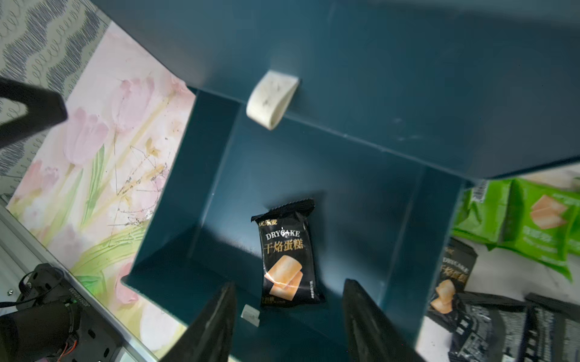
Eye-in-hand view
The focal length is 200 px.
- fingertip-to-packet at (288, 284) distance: 7.1 cm
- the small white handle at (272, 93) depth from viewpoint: 7.8 cm
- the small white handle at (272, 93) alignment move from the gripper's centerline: 0.6 cm to the left / 8.0 cm up
